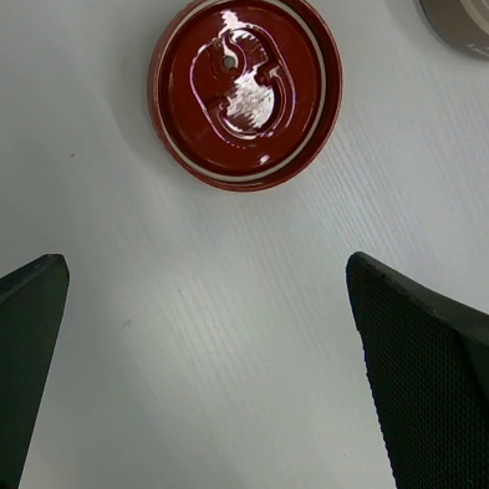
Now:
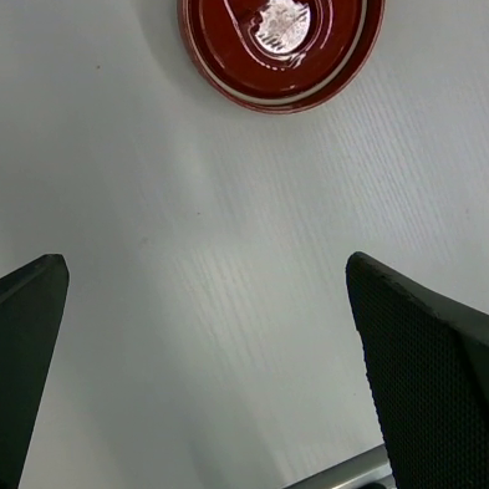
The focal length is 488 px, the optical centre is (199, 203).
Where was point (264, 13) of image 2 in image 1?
[230, 97]
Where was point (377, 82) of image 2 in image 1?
[341, 152]
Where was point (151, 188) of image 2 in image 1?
[130, 268]
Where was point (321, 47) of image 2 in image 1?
[286, 125]
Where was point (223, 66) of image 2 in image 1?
[193, 148]
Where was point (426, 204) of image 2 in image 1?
[396, 264]
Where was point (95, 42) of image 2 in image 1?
[68, 130]
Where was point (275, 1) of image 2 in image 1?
[240, 85]
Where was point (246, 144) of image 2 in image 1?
[221, 219]
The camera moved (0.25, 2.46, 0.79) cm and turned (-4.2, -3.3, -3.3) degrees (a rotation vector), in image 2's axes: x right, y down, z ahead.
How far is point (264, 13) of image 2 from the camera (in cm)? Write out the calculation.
Match in image 1: (230, 97)
Lens distortion: small
Without the rotation = (230, 97) rotated by (4.2, 3.3, 3.3) degrees = (266, 61)
Disparity in y = 61 − 13 = 48 px
Pixels from centre = 61 − 203 = -142 px
Depth = (focal length × move down − pixels from centre × move ahead) ÷ disparity = (488 × 2.46 − (-142) × 0.79) ÷ 48 = (1200.48 − (-112.18)) ÷ 48 = 1312.66 ÷ 48 = 27.3 cm
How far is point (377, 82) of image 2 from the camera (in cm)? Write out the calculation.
Match in image 1: (341, 152)
Lens distortion: small
Without the rotation = (341, 152) rotated by (4.2, 3.3, 3.3) degrees = (377, 124)
Disparity in y = 124 − 82 = 42 px
Pixels from centre = 124 − 203 = -79 px
Depth = (focal length × move down − pixels from centre × move ahead) ÷ disparity = (488 × 2.46 − (-79) × 0.79) ÷ 42 = (1200.48 − (-62.41)) ÷ 42 = 1262.89 ÷ 42 = 30.1 cm
